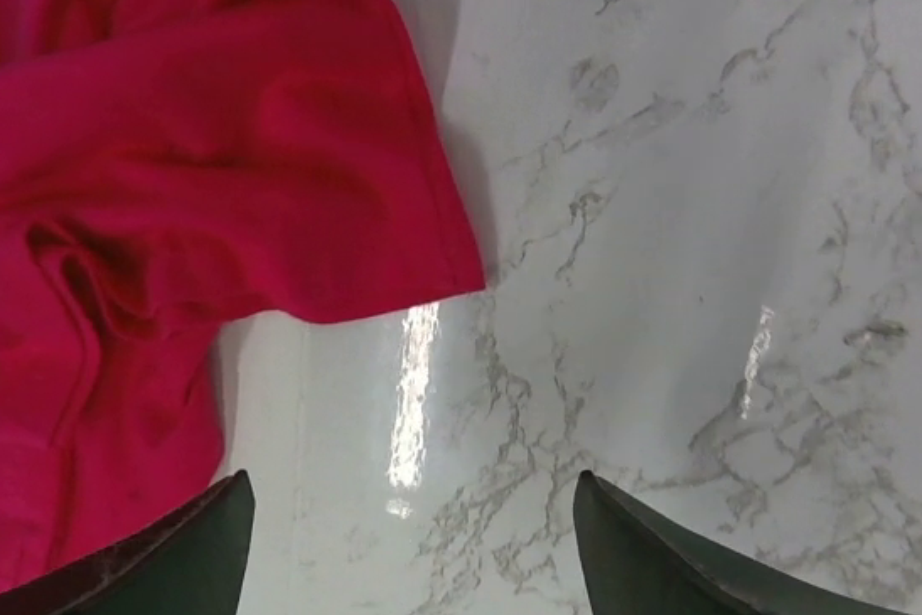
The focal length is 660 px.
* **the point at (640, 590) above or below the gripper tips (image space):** below
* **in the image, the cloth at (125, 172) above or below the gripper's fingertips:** above
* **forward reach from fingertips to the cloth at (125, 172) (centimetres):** 10
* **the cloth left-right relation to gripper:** left
